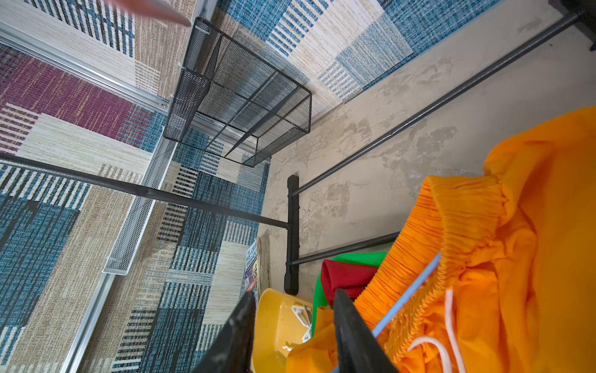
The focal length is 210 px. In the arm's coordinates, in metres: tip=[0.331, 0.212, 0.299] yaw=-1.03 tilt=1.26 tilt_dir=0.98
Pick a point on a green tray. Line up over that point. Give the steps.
Green tray: pixel (371, 259)
Spot straight below the gripper: (443, 318)
Offset right in the picture ≈ -0.093 m
Offset up in the picture ≈ 0.073 m
Picture right, in the arm's axes = (cos(yaw), sin(yaw)) = (cos(-1.03), sin(-1.03)) = (0.515, -0.857)
Picture up, in the arm's axes = (-sin(yaw), cos(yaw)) = (0.857, 0.515)
Move = offset right × picture right + offset up × picture up = -0.093 × (0.515, -0.857) + 0.073 × (0.857, 0.515) = (0.015, 0.117) m
Goal = tip + move = (0.331, 0.212) + (0.015, 0.117) = (0.346, 0.329) m
Distance to move = √(0.015² + 0.117²) = 0.118 m
Lined up before the move (within 0.02 m)? 0.118 ≥ 0.02, so no
